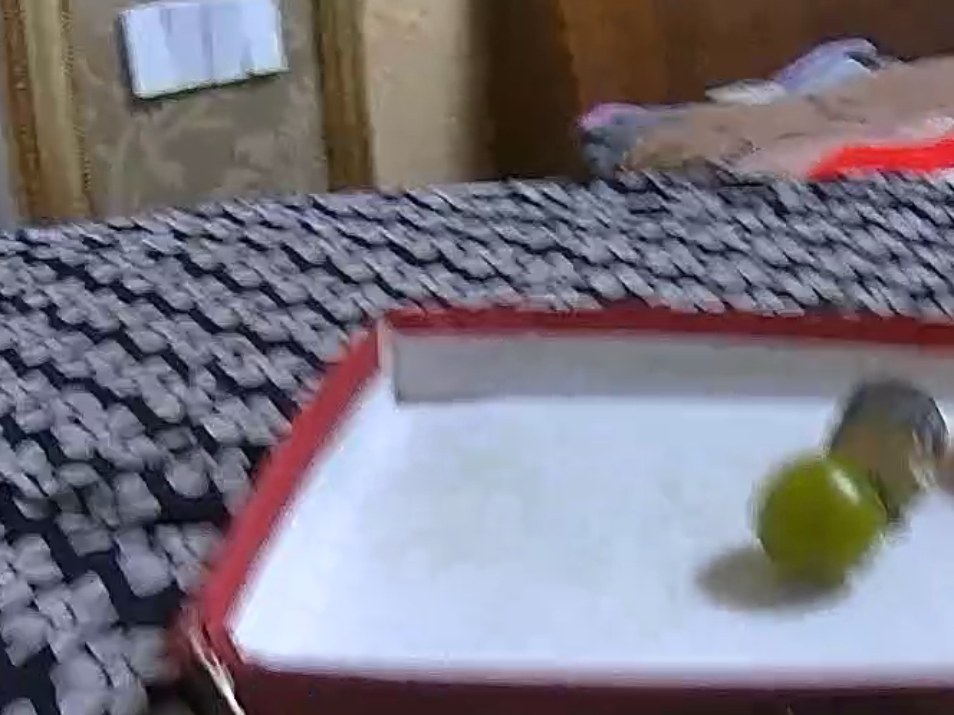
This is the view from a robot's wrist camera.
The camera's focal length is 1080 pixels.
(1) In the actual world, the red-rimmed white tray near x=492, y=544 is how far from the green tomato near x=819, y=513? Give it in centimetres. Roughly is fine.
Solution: 9
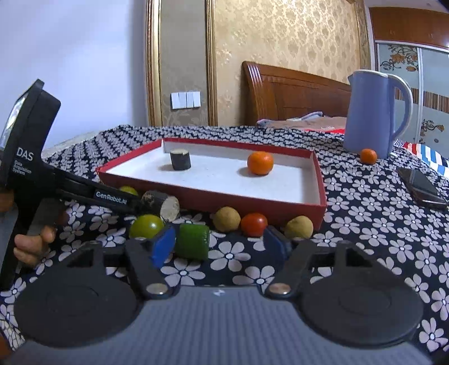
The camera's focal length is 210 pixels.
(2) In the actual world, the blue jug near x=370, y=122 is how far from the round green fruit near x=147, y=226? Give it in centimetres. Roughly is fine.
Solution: 55
